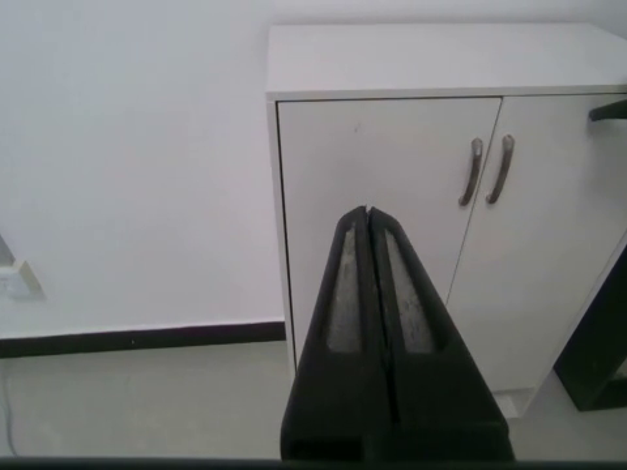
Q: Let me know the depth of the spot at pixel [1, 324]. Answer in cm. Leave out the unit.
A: 108.6
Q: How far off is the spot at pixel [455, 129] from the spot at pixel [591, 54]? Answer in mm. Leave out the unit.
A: 263
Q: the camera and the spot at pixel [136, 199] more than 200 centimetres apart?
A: no
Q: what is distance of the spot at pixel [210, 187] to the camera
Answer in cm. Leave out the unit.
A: 87.7
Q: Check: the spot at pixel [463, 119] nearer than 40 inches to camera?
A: yes
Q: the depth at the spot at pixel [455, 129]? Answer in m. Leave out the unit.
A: 0.505
